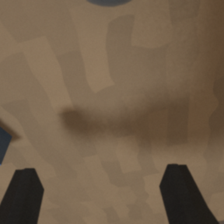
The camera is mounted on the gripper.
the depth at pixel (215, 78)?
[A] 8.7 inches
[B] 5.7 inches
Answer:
B
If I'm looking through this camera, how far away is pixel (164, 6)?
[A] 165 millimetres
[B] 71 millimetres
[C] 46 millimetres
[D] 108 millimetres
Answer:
D
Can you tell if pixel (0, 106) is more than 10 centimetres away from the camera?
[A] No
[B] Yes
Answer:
B
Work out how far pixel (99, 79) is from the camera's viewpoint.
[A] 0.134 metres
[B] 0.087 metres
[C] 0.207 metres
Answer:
A
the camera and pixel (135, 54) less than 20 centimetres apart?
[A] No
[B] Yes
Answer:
B
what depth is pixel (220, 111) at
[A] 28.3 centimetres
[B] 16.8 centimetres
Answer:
B
